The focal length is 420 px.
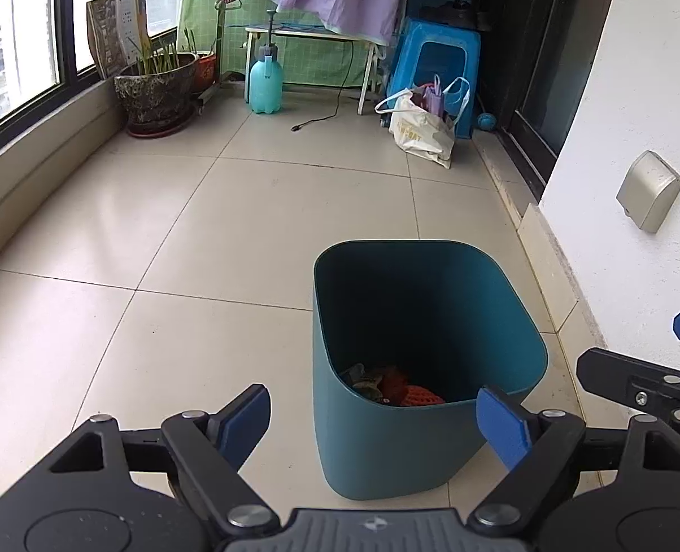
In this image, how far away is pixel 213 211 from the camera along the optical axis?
0.983m

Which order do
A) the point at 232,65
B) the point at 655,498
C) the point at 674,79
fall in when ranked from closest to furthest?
the point at 655,498 < the point at 674,79 < the point at 232,65

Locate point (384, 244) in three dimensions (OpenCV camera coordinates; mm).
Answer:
(50, -36, 477)

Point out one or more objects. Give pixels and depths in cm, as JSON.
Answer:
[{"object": "teal bin", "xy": [395, 445], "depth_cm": 36.8}]

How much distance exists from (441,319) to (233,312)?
0.384m

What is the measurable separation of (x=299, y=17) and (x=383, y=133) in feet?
1.825

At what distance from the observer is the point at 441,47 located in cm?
131.7

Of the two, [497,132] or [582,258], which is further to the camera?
[497,132]

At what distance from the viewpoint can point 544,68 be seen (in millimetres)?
1213

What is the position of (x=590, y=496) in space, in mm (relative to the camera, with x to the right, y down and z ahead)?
(42, 38, 56)

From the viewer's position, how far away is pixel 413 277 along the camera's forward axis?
1.675 feet

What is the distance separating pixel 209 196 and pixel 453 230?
2.046ft

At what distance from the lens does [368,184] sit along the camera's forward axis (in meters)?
1.148

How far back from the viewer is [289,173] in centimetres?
114.8

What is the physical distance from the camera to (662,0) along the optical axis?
0.432 meters

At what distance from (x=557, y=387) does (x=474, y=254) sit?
0.382 m

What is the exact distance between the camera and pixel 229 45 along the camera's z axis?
1498mm

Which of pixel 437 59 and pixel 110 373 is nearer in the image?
pixel 110 373
